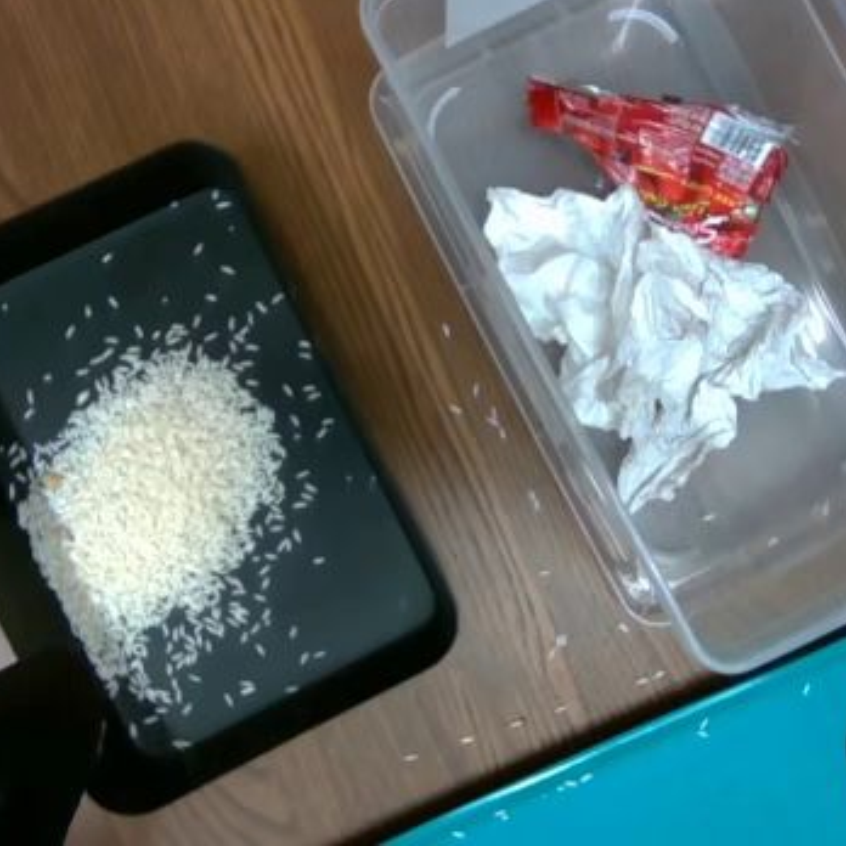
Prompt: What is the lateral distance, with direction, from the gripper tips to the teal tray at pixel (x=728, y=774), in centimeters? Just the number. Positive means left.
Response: -13

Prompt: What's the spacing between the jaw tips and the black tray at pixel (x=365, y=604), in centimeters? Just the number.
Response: 32

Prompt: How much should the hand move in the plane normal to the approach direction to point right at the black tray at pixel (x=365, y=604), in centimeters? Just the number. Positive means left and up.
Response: 6, -19

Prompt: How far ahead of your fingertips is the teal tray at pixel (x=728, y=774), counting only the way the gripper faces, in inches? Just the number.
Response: 9

